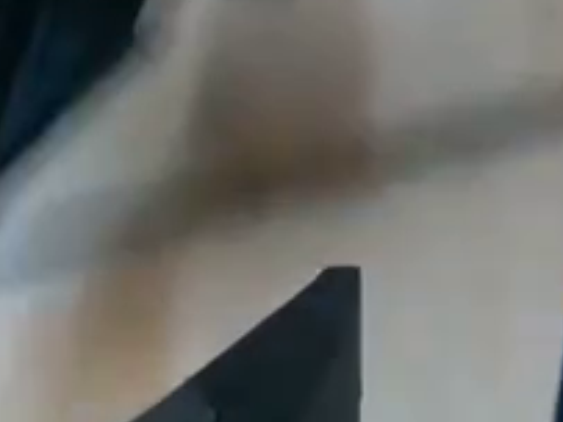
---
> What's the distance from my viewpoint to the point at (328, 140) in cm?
approximately 19.3 centimeters
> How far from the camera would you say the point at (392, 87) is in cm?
approximately 19.3 centimeters
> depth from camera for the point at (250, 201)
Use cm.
approximately 19.4 centimeters
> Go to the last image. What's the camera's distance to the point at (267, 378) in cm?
approximately 7.7 centimeters
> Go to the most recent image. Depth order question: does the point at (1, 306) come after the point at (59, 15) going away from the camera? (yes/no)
yes
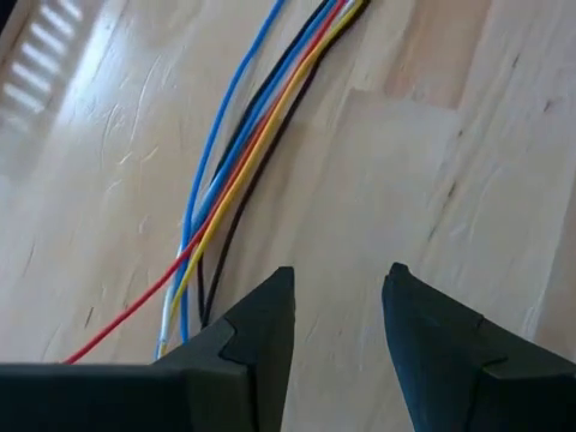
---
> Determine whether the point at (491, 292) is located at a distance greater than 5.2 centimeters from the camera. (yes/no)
yes
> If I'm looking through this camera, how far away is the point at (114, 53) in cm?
approximately 20.3 centimeters
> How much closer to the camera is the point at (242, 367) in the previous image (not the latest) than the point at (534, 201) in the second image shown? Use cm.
5.4 centimeters
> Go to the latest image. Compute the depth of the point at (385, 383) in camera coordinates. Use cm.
approximately 13.0 centimeters
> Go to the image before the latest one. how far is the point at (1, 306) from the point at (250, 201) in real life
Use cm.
approximately 6.3 centimeters
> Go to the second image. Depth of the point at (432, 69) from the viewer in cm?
approximately 15.5 centimeters
